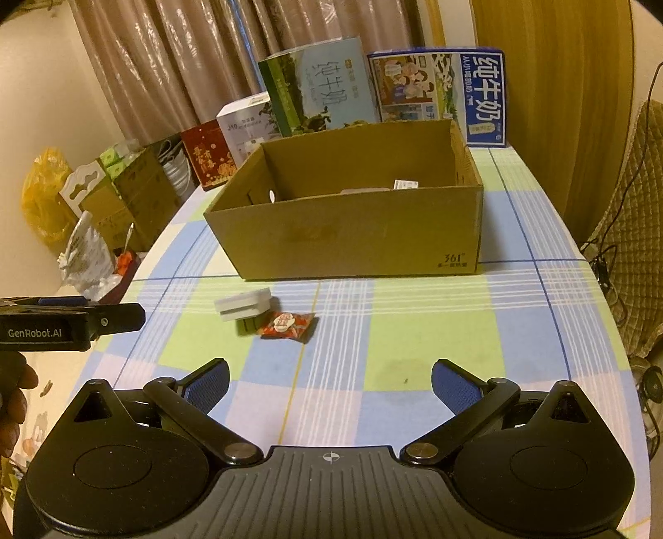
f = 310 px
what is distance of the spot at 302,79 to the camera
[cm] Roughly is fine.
About 50 centimeters.
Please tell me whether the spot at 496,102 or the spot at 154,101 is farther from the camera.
The spot at 154,101.
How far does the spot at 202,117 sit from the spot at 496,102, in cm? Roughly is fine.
About 148 centimeters.
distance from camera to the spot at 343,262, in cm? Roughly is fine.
About 38 centimeters.
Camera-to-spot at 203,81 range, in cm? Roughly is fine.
About 125 centimeters.
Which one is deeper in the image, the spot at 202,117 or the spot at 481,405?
The spot at 202,117.
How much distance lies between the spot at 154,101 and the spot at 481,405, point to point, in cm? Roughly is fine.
About 200 centimeters.
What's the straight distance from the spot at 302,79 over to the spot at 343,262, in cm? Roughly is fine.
About 39 centimeters.
